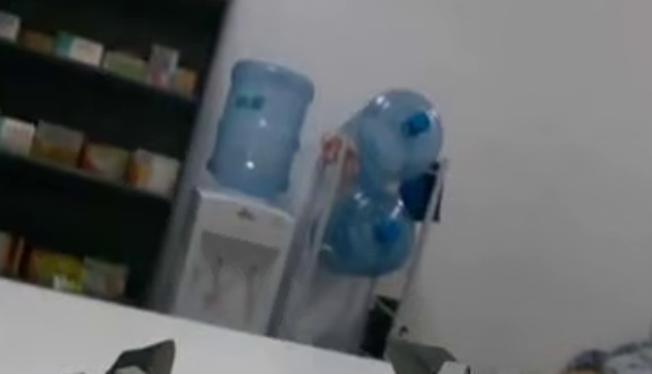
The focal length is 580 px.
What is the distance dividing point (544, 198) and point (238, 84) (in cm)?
136.0

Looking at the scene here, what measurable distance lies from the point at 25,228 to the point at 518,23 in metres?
1.956

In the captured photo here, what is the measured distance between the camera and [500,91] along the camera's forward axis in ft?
7.602

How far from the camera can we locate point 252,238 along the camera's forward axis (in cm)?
169.6

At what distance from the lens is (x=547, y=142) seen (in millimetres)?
2392

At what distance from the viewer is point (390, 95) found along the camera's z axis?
71.27 inches

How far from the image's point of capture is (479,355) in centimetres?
238.7

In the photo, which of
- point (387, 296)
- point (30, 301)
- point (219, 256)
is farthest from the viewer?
point (387, 296)

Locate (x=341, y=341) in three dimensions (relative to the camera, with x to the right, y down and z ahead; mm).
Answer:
(56, 598, 2213)

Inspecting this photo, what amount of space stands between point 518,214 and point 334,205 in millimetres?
894

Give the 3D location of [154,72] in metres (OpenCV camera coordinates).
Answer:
(-0.556, -0.369, 1.825)

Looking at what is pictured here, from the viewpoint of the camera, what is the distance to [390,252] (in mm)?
1745

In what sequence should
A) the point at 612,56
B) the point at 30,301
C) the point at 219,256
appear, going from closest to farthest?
the point at 30,301, the point at 219,256, the point at 612,56

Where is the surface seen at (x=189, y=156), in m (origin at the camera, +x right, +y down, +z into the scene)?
(-0.483, -0.107, 1.991)

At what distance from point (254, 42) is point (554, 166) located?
1294 mm

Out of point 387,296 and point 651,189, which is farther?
point 651,189

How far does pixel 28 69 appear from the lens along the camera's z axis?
1.832m

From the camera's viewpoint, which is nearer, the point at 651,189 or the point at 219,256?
the point at 219,256

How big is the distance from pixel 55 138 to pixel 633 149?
2.242m

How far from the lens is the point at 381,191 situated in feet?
6.376

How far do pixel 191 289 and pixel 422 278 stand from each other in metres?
0.992

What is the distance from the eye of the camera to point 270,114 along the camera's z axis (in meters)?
1.763

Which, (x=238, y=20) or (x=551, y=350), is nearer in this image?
(x=238, y=20)
